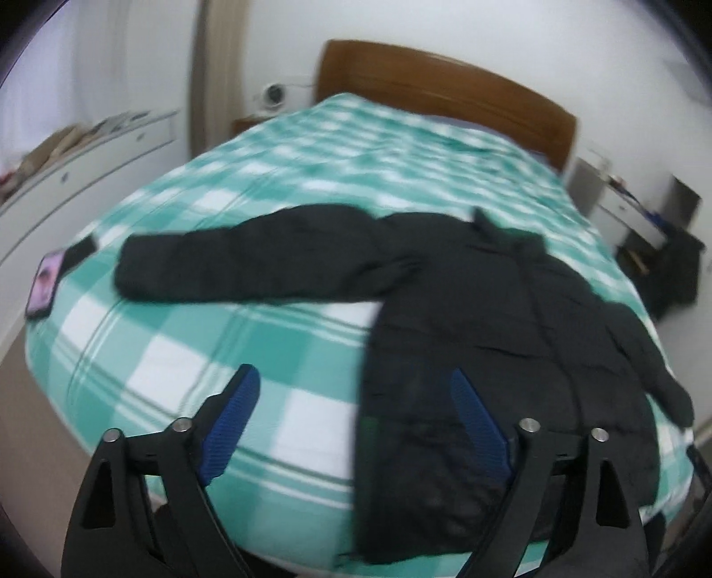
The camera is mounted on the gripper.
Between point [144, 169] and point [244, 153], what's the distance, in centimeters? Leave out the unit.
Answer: 125.1
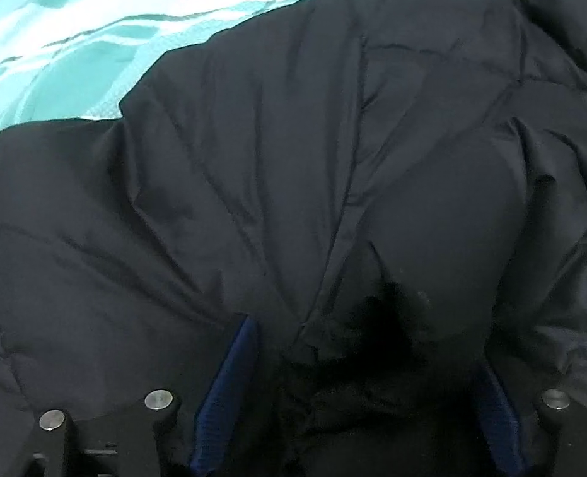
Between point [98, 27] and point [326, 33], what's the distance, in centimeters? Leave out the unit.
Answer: 19.3
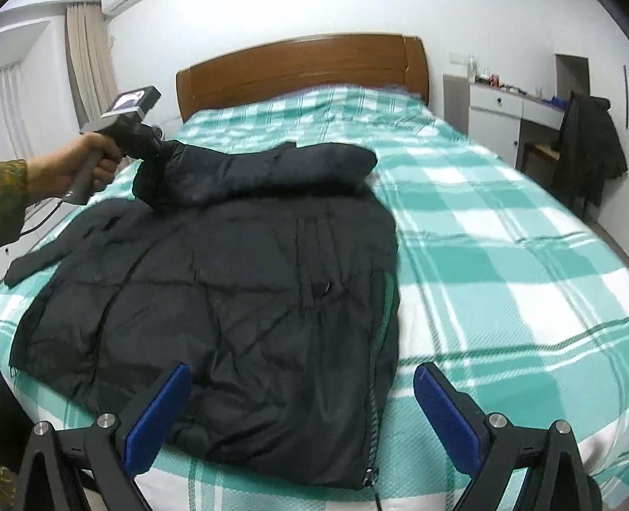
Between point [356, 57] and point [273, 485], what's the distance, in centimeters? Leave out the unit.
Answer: 201.9
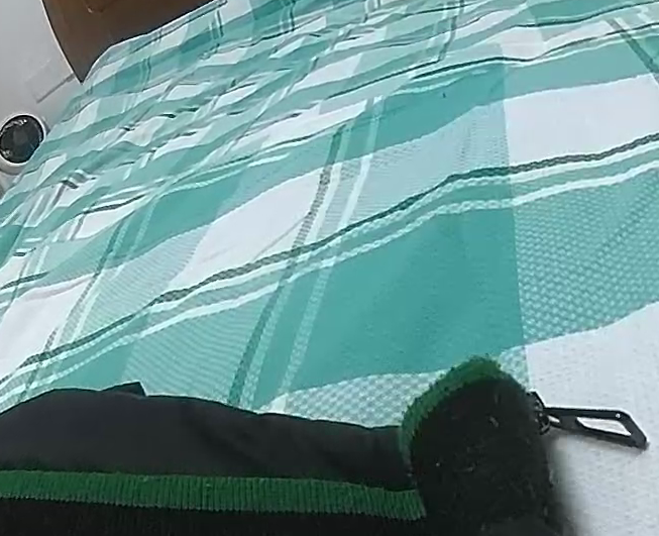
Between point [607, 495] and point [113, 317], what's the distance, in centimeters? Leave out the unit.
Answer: 27.4
